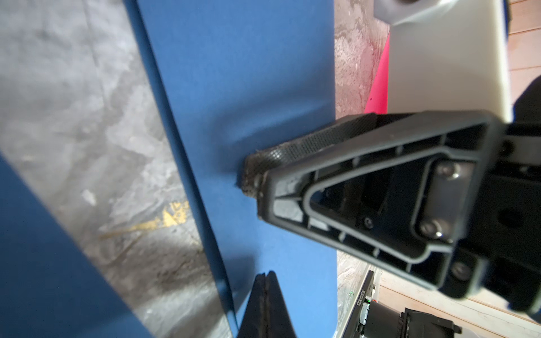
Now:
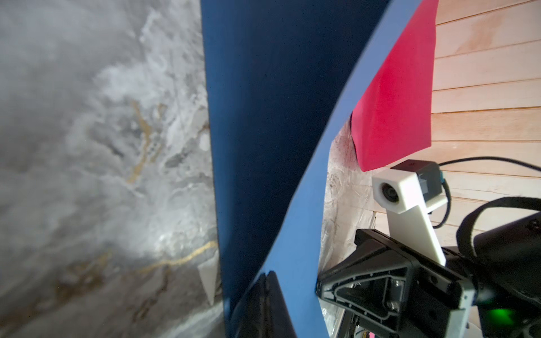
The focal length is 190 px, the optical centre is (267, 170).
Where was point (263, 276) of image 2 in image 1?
on the gripper
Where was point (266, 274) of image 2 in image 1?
on the gripper
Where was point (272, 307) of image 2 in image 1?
on the gripper
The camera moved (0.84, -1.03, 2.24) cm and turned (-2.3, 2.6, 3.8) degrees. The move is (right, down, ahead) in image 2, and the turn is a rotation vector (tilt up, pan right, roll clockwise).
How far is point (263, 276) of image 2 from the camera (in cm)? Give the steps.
Match in image 1: it moves with the camera, so can't triangulate
Depth by eye ≈ 8.8 cm
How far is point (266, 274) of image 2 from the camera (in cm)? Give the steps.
Match in image 1: it moves with the camera, so can't triangulate
Depth by eye ≈ 9.1 cm
